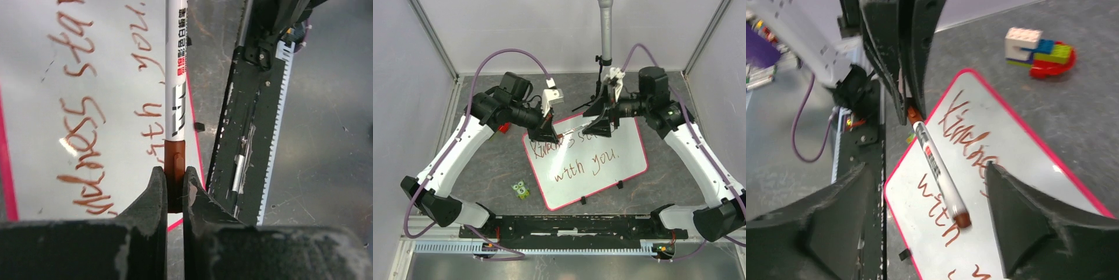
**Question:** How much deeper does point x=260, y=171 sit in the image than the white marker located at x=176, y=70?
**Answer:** 0.38 m

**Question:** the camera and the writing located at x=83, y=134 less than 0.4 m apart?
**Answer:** Yes

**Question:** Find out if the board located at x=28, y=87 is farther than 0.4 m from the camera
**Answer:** No

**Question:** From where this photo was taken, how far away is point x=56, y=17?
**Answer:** 0.23 m

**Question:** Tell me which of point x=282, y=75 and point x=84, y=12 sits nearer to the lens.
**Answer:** Point x=84, y=12

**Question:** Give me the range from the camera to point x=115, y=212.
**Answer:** 0.26 m

